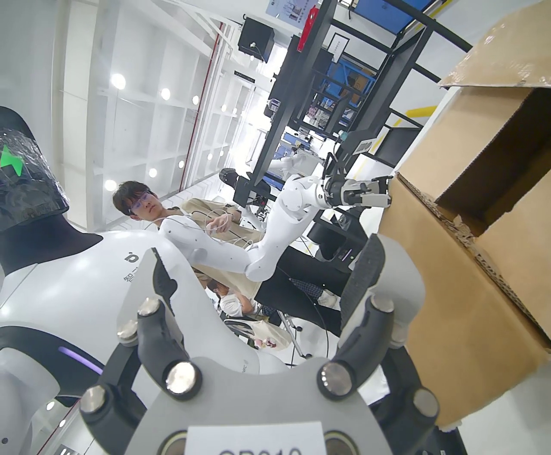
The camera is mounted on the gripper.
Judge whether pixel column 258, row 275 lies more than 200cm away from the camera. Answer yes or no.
no
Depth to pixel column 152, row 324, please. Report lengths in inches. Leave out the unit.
2.8
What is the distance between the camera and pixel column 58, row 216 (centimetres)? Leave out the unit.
34.1
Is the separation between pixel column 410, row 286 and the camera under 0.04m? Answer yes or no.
no
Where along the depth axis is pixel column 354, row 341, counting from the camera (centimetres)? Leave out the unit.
6.5
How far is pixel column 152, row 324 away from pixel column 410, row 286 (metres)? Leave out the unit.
0.095
